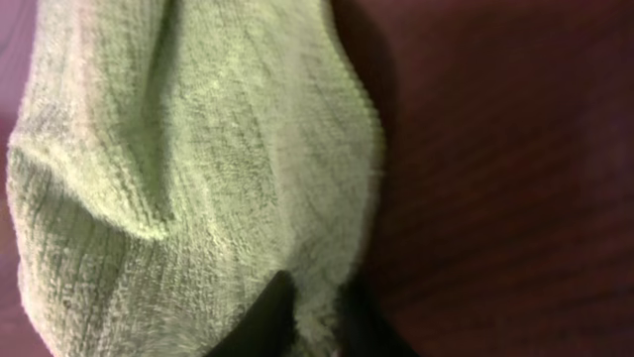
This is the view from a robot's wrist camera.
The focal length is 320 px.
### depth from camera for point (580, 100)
6.5 centimetres.

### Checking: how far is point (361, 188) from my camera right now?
9.0 centimetres.

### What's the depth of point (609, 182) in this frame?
6.3 centimetres.

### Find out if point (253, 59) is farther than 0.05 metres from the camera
Yes.

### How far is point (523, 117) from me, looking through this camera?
7.1 centimetres.

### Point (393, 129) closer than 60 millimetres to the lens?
No.

